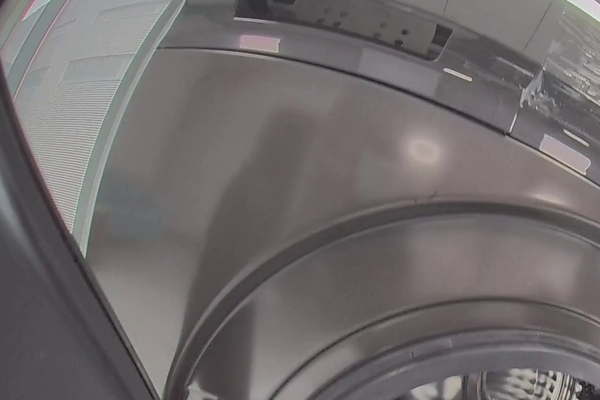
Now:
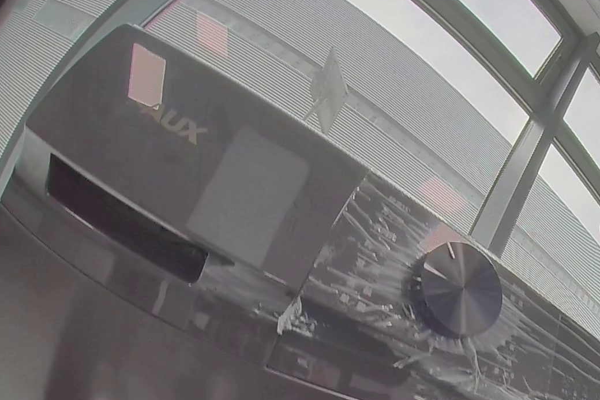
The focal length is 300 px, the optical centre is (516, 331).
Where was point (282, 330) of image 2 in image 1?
[523, 104]
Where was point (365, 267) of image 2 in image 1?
[587, 64]
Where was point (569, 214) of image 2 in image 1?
out of view
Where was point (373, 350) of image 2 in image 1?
out of view
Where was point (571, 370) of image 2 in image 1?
out of view
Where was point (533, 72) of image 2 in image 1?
out of view
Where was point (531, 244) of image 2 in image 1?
out of view
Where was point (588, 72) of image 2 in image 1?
out of view
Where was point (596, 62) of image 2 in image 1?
out of view
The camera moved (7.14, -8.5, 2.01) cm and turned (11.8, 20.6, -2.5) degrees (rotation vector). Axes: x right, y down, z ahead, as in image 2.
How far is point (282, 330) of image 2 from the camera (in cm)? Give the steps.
Match in image 1: (523, 104)
Lens distortion: too large to triangulate
Depth by eye ≈ 12.2 cm
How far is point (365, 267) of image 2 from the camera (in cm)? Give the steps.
Match in image 1: (587, 64)
Lens distortion: too large to triangulate
Depth by eye ≈ 14.6 cm
